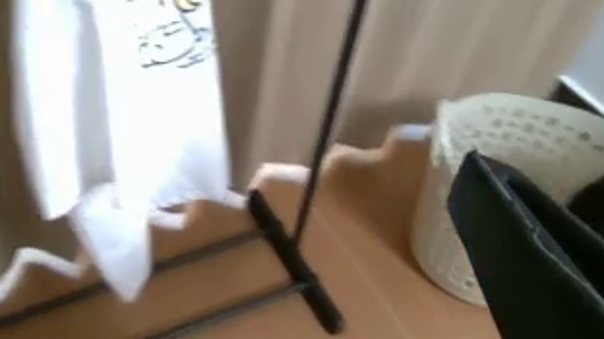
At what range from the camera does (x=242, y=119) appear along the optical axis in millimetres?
1399

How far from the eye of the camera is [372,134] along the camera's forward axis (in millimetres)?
1707

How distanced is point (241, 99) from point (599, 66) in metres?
1.034

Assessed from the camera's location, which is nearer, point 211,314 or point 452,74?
point 211,314

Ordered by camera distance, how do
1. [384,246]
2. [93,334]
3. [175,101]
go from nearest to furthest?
[175,101]
[93,334]
[384,246]

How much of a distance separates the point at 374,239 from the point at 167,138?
2.411ft

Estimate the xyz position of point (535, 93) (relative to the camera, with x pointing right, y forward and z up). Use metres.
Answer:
(0.646, 2.002, 0.213)

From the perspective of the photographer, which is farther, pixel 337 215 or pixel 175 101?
pixel 337 215

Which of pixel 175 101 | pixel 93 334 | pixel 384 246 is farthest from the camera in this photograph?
pixel 384 246

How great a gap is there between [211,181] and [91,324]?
0.455m

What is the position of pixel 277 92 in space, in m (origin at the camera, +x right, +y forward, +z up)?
(-0.062, 1.478, 0.176)

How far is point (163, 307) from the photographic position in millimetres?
1351

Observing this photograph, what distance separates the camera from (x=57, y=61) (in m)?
0.555

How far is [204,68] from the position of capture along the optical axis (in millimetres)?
938

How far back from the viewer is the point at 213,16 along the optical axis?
1205mm

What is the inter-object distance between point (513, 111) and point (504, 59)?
0.317 m

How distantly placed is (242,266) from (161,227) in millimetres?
218

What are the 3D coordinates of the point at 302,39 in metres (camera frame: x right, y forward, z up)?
(-0.006, 1.380, 0.271)

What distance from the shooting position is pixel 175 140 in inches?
39.71

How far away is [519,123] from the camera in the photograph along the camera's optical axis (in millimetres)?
1545

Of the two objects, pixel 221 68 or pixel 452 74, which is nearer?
pixel 221 68

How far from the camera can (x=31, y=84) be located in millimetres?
564

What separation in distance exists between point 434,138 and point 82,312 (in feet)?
2.703
